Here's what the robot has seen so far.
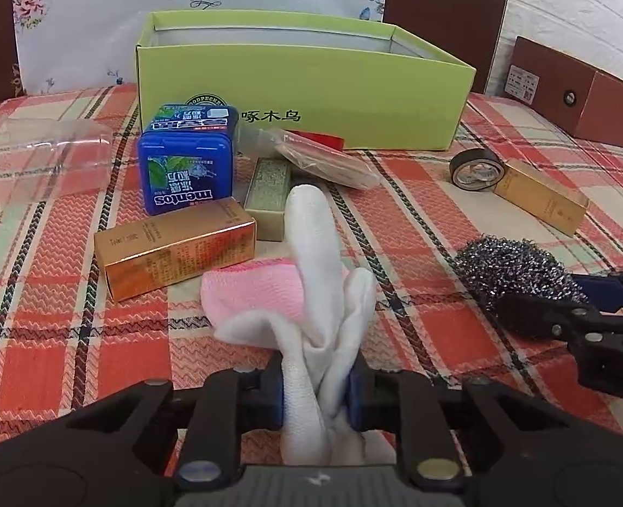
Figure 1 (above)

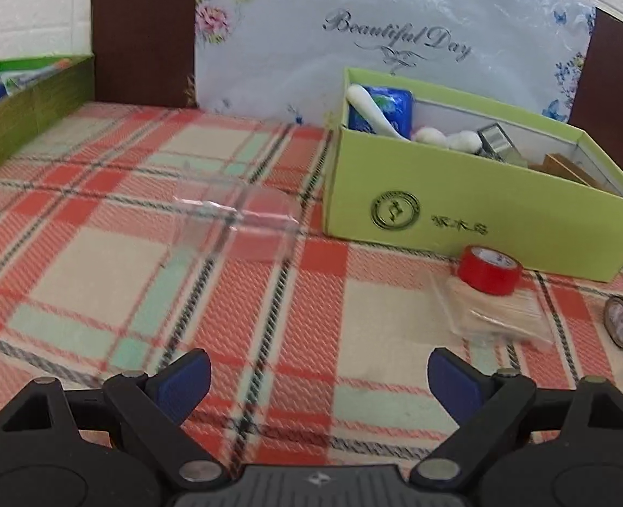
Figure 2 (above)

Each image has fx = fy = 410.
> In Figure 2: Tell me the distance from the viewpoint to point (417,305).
256 millimetres
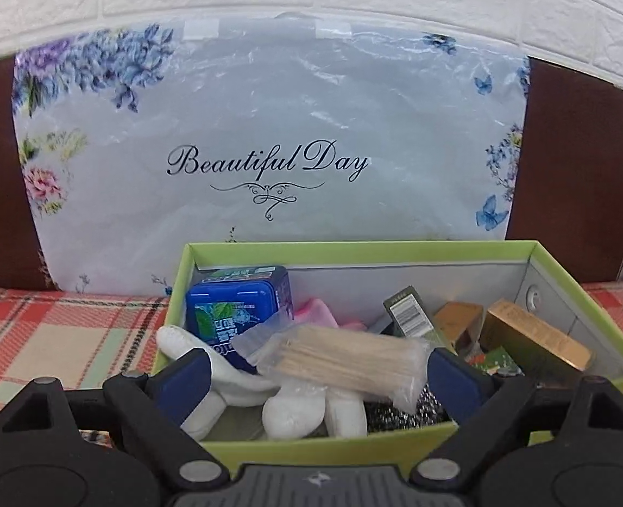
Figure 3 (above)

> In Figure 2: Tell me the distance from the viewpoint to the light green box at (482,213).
269 millimetres
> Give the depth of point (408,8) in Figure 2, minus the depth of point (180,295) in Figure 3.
153 millimetres
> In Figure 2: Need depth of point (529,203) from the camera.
259 millimetres
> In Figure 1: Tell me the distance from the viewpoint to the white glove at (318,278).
128 millimetres
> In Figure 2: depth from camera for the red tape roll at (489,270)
253 millimetres
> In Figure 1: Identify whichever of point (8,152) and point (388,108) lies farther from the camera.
point (388,108)
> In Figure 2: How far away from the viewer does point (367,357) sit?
221 millimetres
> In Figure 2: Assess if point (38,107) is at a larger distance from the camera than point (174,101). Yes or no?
no
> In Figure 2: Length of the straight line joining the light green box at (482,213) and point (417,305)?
83 millimetres
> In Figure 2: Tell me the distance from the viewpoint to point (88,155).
357 millimetres
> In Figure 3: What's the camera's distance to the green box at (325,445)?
147 millimetres
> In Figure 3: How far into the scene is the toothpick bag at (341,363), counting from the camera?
192 millimetres
